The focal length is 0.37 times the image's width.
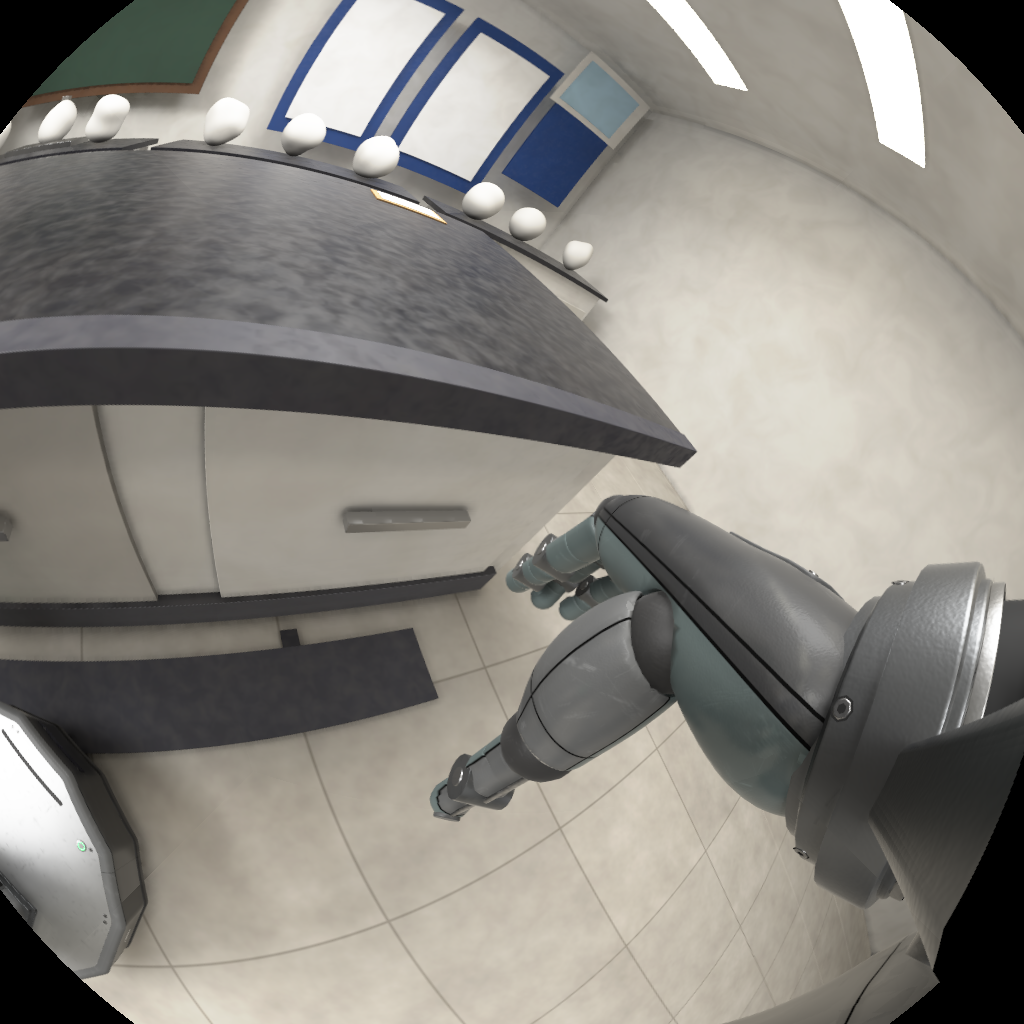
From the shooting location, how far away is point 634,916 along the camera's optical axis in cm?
74.3

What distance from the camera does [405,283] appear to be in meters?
0.55

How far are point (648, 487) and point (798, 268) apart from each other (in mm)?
2349

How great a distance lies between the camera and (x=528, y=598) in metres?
1.46

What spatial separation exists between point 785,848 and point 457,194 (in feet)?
20.76

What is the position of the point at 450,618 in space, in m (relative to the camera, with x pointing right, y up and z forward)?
(-0.202, -0.349, 1.213)

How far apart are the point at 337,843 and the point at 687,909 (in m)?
1.38

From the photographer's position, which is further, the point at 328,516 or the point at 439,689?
the point at 439,689

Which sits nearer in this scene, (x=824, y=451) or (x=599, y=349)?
(x=599, y=349)

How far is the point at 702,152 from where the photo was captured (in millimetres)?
2407

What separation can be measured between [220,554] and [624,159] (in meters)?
5.43

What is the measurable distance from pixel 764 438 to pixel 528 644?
98.04 inches

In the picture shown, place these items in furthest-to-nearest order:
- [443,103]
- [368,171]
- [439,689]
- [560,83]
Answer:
[560,83], [443,103], [368,171], [439,689]

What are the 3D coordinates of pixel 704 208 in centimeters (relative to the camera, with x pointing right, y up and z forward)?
(188.0, 296.4, 257.8)

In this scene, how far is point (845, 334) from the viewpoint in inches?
74.32

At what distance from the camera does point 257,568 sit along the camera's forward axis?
0.69 metres

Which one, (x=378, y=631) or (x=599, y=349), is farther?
(x=378, y=631)

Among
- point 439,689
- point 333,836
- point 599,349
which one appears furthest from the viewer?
point 439,689

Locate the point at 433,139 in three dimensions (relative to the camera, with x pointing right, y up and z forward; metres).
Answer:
(-0.742, 3.519, 2.346)

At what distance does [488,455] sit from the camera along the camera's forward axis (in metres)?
0.72

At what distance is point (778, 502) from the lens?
8.029ft

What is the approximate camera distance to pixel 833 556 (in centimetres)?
210.1

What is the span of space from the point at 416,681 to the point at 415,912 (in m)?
0.68
